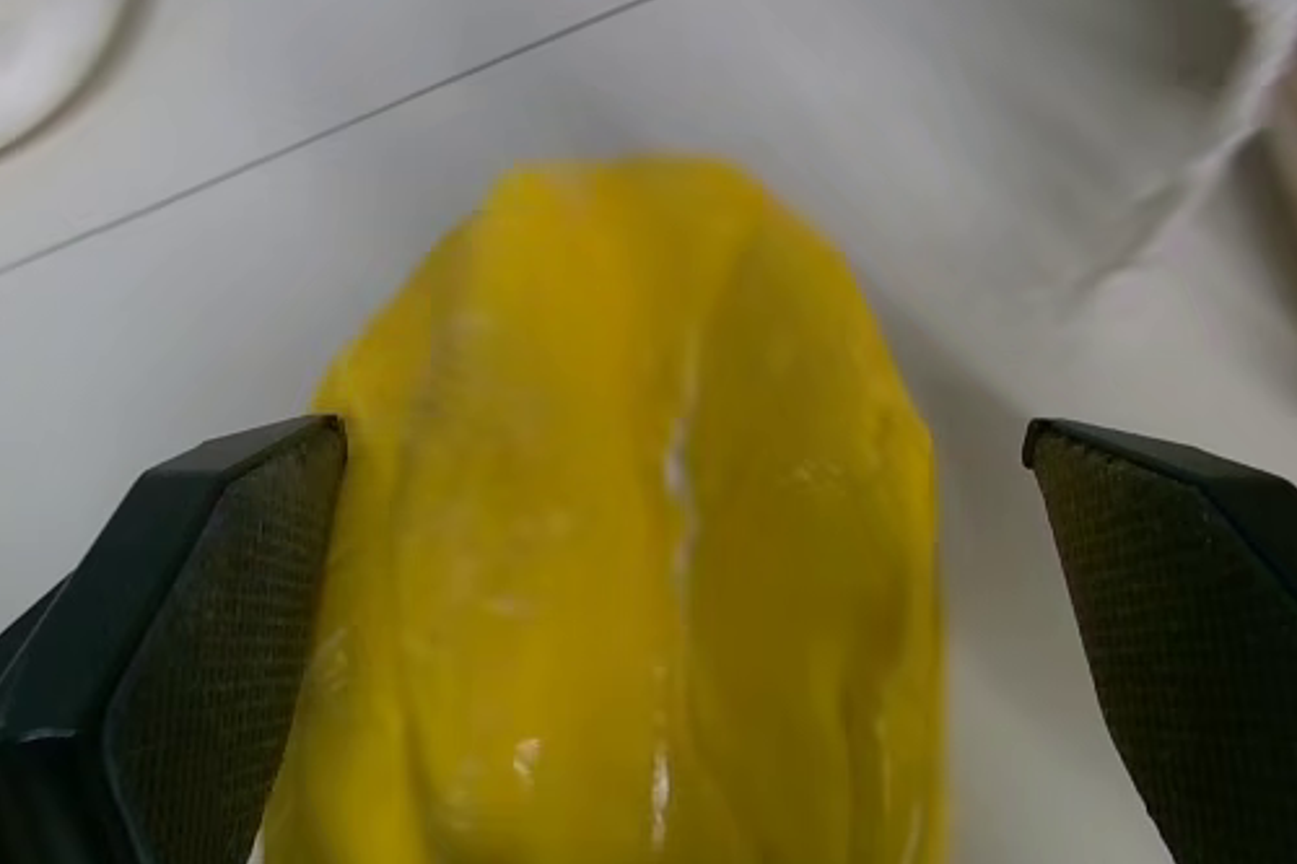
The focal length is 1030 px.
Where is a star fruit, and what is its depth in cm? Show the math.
Location: (639, 582)
Opposite edges: (328, 577), (940, 577)
Apparent size = 940 − 328 = 612 px
Real size ≈ 5.5 cm
Distance from the camera = focal length × real size ÷ apparent size = 1030 × 5.5 ÷ 612 = 9.3 cm
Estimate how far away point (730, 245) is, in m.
0.103
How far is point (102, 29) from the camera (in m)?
0.206
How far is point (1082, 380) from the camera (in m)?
0.135
